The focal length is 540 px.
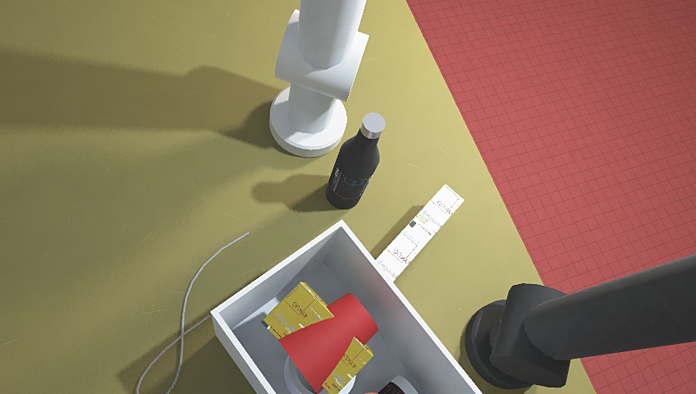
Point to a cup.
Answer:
(328, 339)

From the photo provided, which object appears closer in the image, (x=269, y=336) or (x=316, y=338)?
(x=316, y=338)

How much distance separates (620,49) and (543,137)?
2.034ft

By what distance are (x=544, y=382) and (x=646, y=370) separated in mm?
1192

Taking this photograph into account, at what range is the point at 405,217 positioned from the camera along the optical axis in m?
0.913

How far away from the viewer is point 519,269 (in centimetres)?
91.4

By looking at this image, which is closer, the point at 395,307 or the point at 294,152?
the point at 395,307

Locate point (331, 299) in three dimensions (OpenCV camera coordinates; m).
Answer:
(-0.025, 0.157, 0.831)

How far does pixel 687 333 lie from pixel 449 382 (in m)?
0.293

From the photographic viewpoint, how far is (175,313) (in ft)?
2.570

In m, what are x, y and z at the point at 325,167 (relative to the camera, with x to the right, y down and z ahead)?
(-0.039, -0.051, 0.922)

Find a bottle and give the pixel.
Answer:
(355, 164)

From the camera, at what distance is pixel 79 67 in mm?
910

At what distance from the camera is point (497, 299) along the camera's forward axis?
34.85 inches

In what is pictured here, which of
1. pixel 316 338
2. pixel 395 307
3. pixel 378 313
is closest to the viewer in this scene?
pixel 316 338

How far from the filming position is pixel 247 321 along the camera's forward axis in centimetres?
79.5

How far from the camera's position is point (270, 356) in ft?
2.563

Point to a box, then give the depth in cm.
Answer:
[418,232], 80.8 cm

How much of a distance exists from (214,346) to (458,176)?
0.500 meters

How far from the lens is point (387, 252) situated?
2.580ft
